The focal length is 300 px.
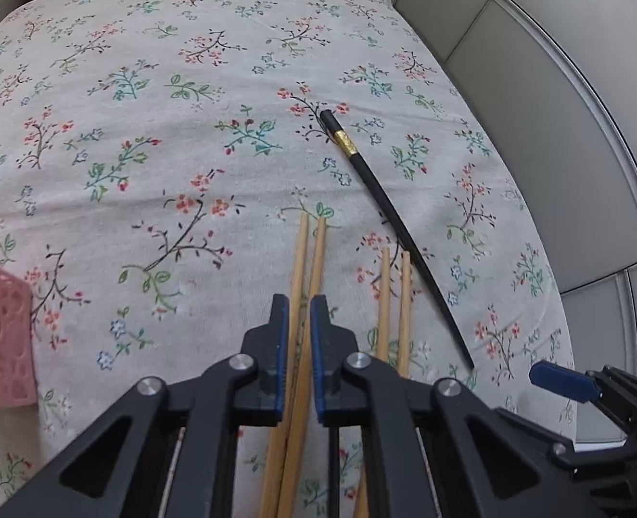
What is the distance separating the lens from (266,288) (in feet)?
0.482

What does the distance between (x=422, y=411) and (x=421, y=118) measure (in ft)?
0.754

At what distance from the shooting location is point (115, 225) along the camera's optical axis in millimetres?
131

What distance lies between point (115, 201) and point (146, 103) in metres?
0.076

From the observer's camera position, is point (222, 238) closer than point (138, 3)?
Yes

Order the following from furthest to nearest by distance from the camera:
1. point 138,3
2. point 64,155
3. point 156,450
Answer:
point 138,3 → point 64,155 → point 156,450

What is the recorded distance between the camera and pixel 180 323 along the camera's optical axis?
12.9 centimetres

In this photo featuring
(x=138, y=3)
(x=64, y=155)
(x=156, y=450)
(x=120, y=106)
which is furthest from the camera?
(x=138, y=3)

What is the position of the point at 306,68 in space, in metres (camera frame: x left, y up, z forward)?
(0.008, 0.152, 0.202)

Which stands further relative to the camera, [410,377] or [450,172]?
[450,172]

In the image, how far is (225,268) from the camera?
0.472 feet

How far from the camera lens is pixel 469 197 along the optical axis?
0.209 metres

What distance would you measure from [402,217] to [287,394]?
0.409ft

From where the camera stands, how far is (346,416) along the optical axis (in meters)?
0.072

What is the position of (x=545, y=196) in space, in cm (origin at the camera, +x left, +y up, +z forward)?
(-55.0, 13.1, 54.6)

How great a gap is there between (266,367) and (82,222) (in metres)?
0.132

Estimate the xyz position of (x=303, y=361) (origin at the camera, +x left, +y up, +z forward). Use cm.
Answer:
(0.7, -5.0, 13.9)

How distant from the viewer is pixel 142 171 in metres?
0.143

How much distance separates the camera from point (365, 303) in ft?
0.521

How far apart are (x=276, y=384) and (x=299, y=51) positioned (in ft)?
0.814

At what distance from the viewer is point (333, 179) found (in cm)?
17.8

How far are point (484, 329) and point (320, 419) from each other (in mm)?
151
